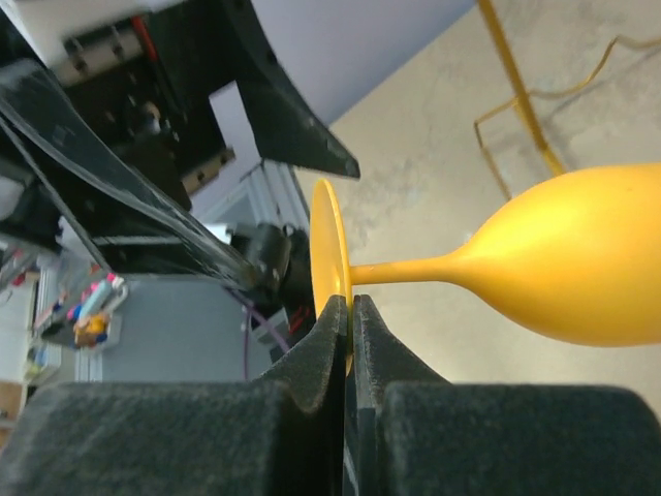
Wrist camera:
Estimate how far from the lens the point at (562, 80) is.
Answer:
Close to 0.537 metres.
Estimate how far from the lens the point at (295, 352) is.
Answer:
Close to 0.093 metres.
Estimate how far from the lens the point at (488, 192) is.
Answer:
Close to 0.536 metres.
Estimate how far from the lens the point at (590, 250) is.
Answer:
Close to 0.141 metres.
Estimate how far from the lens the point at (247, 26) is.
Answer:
Close to 0.243 metres.
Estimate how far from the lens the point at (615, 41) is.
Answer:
Close to 0.515 metres.
